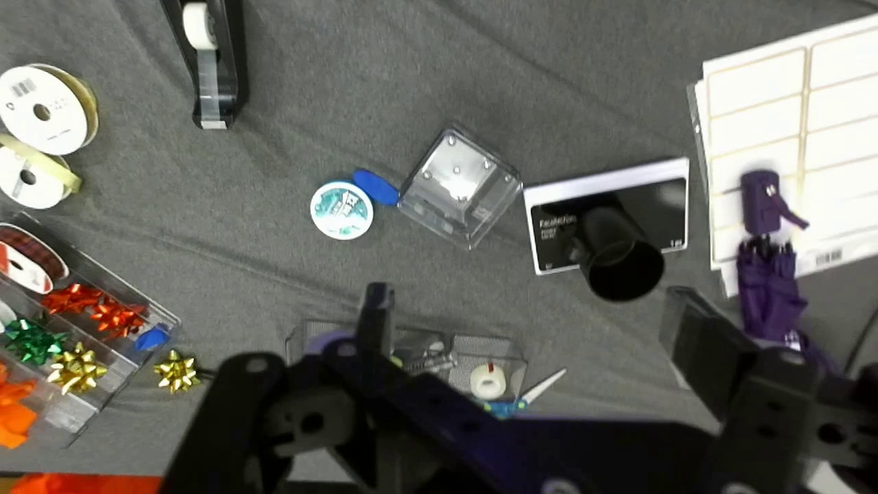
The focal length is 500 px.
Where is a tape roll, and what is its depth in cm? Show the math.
Location: (46, 100)
Edge pixels: (49, 65), (49, 153)
Apparent span = 153 − 65 = 88 px
True span ≈ 10.0 cm
Distance = focal length × true span ÷ apparent span = 500 × 10.0 ÷ 88 = 56.8 cm
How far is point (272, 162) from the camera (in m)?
0.619
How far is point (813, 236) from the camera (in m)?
0.669
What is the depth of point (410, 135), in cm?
60.1
